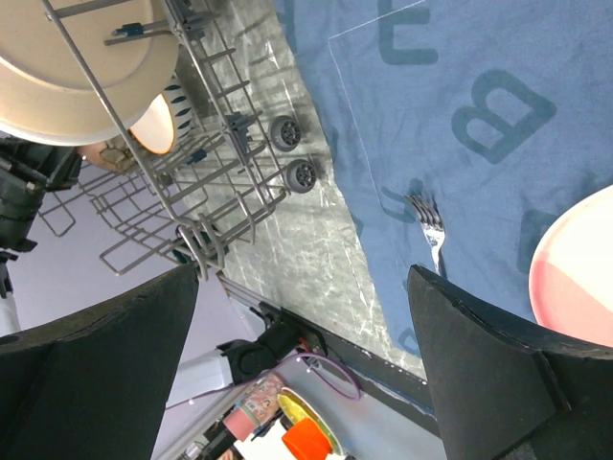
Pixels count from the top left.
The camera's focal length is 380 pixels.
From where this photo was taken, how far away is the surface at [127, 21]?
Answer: Around 31.6 cm.
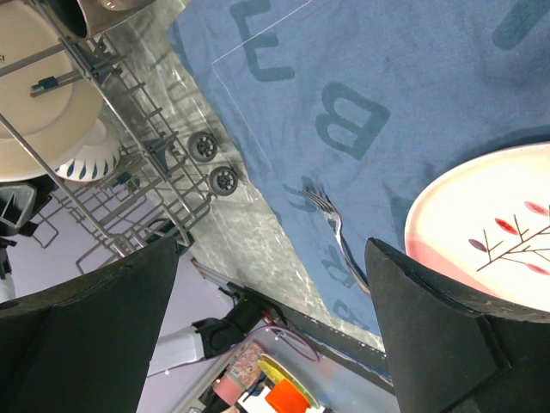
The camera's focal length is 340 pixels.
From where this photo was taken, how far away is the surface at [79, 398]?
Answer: Around 8.1 cm.
